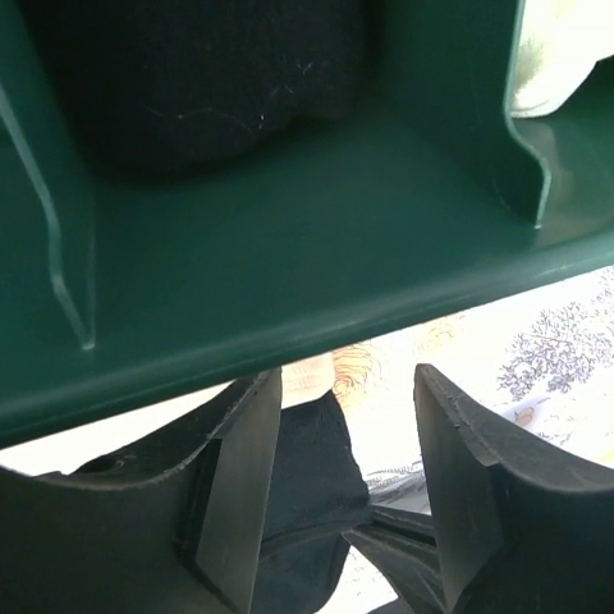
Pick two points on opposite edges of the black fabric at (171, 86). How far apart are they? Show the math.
Real size ≈ 4.4 cm
Edge pixels: (56, 86), (357, 86)
Apparent size = 357 - 56 = 301 px
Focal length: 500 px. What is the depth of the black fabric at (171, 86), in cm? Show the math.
Depth = focal length * real size / apparent size = 500 * 4.4 / 301 = 7.3 cm
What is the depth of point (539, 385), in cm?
24.9
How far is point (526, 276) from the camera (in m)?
0.065
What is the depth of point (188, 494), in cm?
6.6
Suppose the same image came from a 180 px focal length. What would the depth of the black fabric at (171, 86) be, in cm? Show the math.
Depth = focal length * real size / apparent size = 180 * 4.4 / 301 = 2.6 cm
